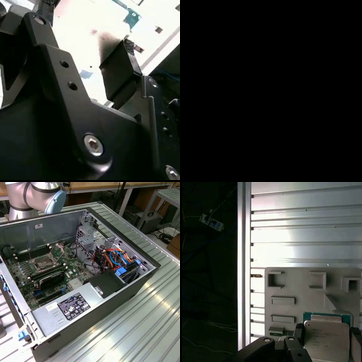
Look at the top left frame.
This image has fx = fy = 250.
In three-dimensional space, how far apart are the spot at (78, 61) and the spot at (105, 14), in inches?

1.3in

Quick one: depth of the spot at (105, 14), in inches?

5.7in

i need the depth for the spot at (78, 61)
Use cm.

15.9cm

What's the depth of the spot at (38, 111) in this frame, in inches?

3.1in

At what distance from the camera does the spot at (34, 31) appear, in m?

0.103m

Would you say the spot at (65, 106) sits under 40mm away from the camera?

no

